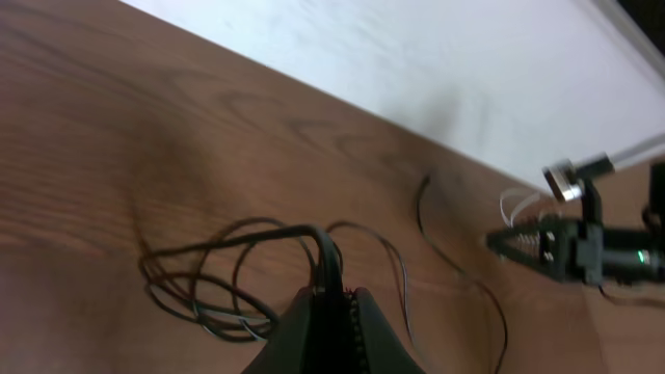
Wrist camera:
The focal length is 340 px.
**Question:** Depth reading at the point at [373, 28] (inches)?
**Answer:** 20.4 inches

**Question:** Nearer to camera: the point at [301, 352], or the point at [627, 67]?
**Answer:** The point at [301, 352]

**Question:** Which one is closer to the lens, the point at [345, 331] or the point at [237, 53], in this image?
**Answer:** The point at [345, 331]

